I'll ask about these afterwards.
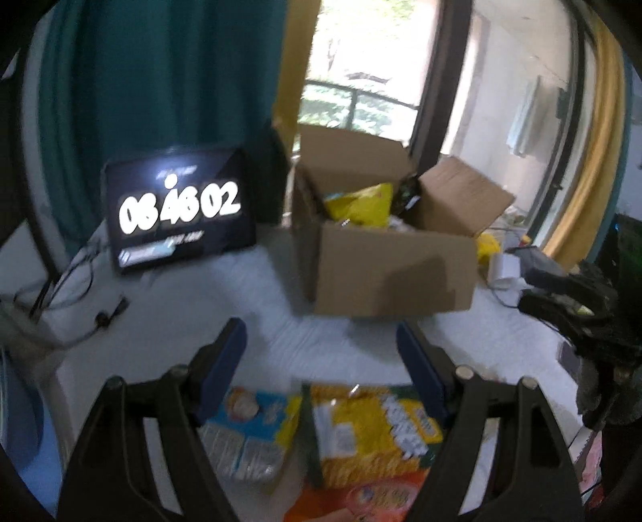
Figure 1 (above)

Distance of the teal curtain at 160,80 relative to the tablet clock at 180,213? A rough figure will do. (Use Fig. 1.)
217 mm
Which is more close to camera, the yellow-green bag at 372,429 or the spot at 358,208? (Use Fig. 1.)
the yellow-green bag at 372,429
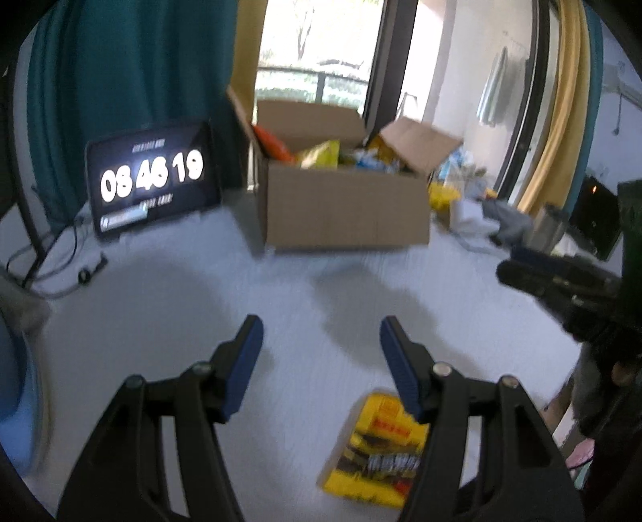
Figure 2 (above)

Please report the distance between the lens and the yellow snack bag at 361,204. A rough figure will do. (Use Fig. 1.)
350 mm
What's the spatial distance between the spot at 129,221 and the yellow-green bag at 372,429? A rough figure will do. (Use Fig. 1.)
404 mm
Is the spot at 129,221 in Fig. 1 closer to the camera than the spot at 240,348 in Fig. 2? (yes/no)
no
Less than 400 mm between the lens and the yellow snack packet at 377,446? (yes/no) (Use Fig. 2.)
yes
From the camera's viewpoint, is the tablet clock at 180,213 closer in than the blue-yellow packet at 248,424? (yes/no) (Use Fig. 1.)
no
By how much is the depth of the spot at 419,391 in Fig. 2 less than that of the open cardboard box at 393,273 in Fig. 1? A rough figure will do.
225 mm
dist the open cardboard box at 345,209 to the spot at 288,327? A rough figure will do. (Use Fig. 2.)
172 mm
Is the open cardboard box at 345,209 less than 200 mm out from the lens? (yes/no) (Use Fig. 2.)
no
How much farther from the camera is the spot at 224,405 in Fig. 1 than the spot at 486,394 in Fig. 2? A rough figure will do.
123 mm
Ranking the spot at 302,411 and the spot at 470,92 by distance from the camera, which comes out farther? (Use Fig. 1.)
the spot at 470,92
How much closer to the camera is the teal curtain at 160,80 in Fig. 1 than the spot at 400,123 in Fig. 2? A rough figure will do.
259 mm
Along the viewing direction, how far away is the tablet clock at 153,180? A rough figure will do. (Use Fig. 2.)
332 mm
